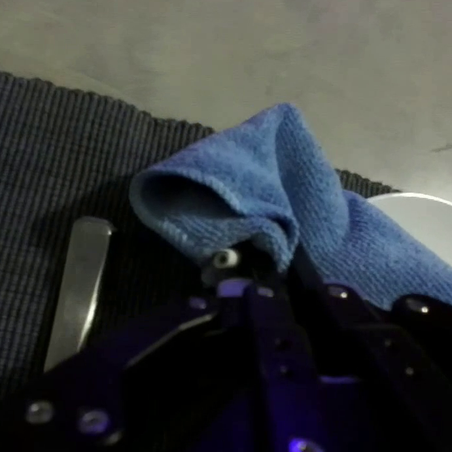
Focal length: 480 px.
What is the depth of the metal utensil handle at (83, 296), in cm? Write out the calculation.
Real size ≈ 1.4 cm
Opposite edges: (59, 291), (98, 300)
Size in the image = √((98 − 59)² + (300 − 291)²) = 40 px
Distance from the camera = focal length × real size ÷ size in the image = 480 × 1.4 ÷ 40 = 16.8 cm
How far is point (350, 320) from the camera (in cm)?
11.2
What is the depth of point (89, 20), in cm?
20.8
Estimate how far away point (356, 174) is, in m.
0.221
